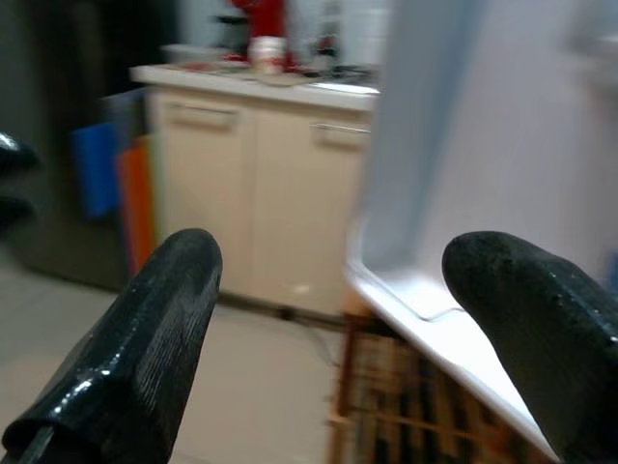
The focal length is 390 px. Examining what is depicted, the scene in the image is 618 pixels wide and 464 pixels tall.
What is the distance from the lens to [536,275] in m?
0.07

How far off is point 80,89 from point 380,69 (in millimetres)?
954

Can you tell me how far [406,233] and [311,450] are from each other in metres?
0.75

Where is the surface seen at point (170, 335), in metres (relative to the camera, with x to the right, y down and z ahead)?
(-0.024, 0.019, 0.067)

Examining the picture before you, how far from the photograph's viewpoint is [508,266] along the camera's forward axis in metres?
0.08

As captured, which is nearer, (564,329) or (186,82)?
(564,329)

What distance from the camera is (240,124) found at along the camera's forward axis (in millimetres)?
984

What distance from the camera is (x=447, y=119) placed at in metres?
0.32

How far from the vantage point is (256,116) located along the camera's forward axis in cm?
96.7

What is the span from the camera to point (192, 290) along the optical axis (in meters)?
0.08

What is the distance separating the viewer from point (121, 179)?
1.04 meters

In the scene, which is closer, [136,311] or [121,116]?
[136,311]

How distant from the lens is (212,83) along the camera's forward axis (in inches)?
37.70

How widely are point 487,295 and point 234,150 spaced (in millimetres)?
980

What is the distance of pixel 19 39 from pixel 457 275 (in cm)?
123.5

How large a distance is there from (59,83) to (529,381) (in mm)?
1193

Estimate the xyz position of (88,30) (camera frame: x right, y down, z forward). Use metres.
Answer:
(-0.516, -0.458, 0.914)

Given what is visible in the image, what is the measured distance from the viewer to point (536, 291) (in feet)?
0.24

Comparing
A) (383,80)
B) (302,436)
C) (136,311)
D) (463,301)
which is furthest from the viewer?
(302,436)

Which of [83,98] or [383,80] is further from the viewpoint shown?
[83,98]

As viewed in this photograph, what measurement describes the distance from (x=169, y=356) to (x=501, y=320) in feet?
0.22

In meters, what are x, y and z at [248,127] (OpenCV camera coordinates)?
(-0.151, -0.249, 0.982)

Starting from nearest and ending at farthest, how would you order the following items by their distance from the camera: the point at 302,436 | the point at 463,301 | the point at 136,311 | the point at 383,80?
the point at 136,311
the point at 463,301
the point at 383,80
the point at 302,436
